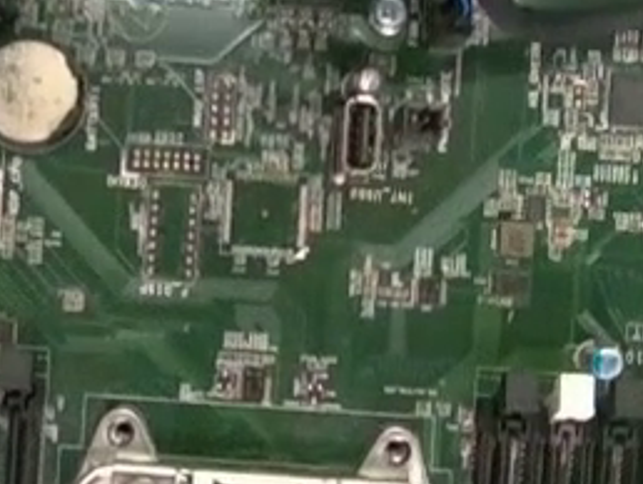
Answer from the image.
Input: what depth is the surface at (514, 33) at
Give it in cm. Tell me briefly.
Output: From the lens, the surface at (514, 33) is about 19.6cm away.
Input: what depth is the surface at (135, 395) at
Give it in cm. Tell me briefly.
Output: From the lens, the surface at (135, 395) is about 19.8cm away.
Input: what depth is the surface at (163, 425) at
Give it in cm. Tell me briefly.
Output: From the lens, the surface at (163, 425) is about 19.8cm away.
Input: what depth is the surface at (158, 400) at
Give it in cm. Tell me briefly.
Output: From the lens, the surface at (158, 400) is about 19.8cm away.
